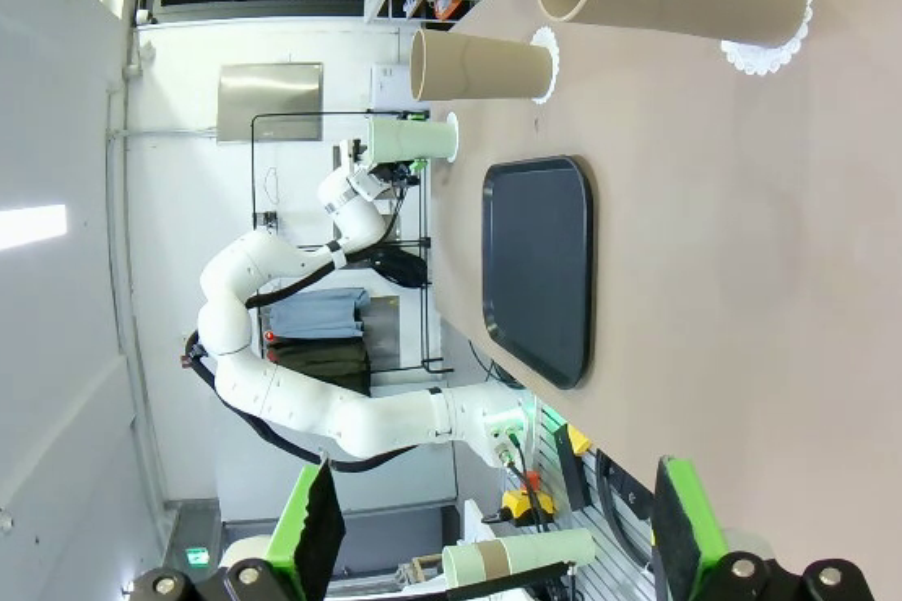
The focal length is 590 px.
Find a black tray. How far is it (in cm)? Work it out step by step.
Location: (537, 234)
Edge pixels: (537, 159), (537, 371)
Span in the image = 371 - 159 = 212 px
True span ≈ 26.6 cm
Distance from the camera = focal length * true span / span in the image = 590 * 26.6 / 212 = 74.0 cm
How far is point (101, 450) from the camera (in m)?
3.211
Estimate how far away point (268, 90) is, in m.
3.971
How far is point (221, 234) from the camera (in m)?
4.091
